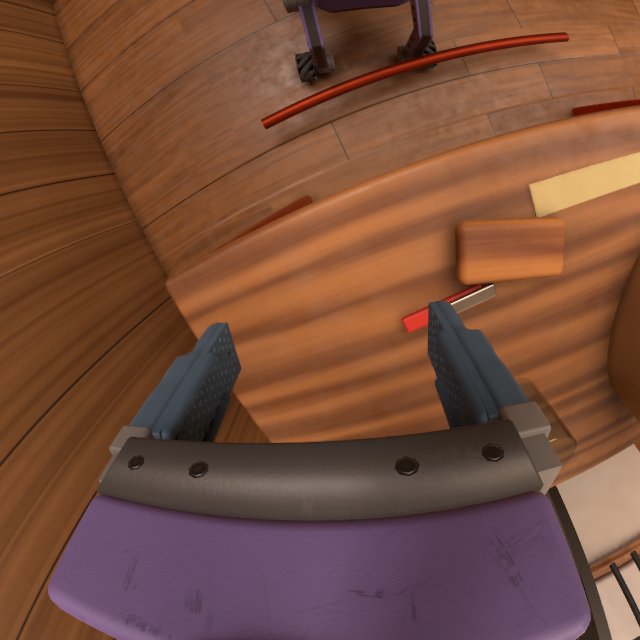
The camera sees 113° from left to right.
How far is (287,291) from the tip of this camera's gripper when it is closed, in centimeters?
17.3

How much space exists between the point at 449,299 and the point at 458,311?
15mm

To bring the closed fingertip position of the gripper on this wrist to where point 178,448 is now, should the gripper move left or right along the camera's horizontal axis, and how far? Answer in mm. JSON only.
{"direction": "left", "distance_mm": 37}

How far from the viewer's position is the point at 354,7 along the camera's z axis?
19.71 inches

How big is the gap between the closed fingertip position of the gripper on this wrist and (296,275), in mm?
167

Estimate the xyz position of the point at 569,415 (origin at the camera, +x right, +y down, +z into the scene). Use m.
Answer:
(0.368, 0.141, 0.363)

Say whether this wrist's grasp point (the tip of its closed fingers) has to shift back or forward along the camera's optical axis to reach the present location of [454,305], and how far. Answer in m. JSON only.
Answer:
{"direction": "forward", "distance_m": 0.141}

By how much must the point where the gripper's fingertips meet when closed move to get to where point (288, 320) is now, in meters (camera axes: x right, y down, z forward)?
(-0.037, -0.008, 0.179)

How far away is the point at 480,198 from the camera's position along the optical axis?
0.259 meters

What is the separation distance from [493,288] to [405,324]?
0.315ft

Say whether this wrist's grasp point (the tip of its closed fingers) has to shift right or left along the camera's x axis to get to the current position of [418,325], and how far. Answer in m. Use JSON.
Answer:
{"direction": "right", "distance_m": 0.094}

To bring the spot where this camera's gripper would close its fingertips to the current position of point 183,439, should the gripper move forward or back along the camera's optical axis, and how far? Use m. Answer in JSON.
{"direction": "back", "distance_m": 0.054}

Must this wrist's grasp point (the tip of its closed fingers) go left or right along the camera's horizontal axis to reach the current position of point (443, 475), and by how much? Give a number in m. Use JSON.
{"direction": "right", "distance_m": 0.019}

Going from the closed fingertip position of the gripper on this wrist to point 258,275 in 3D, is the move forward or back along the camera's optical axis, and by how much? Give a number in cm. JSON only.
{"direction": "forward", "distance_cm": 16.0}

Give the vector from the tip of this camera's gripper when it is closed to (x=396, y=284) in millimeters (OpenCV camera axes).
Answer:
(70, -43, 152)

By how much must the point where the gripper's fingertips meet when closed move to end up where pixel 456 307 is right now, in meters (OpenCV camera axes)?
(0.128, -0.021, 0.141)

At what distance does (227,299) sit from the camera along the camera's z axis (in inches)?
12.90

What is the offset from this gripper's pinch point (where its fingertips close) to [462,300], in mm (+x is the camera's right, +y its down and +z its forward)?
(133, -27, 138)

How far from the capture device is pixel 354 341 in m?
0.337

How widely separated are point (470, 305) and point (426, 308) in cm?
4.5
